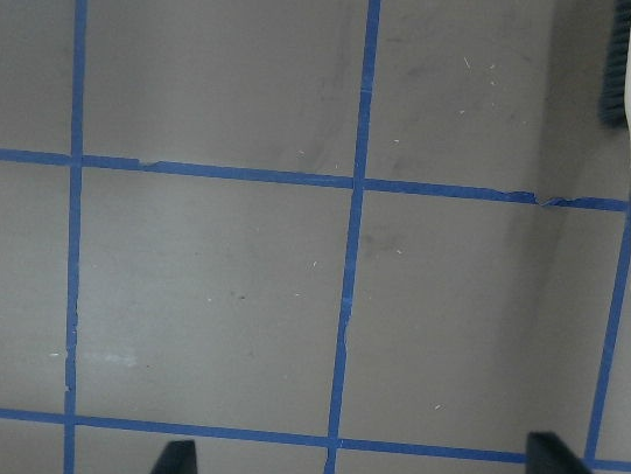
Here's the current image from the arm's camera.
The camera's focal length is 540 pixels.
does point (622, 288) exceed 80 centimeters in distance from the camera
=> No
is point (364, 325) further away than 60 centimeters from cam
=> No
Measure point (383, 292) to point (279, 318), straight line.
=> About 9.5 centimeters
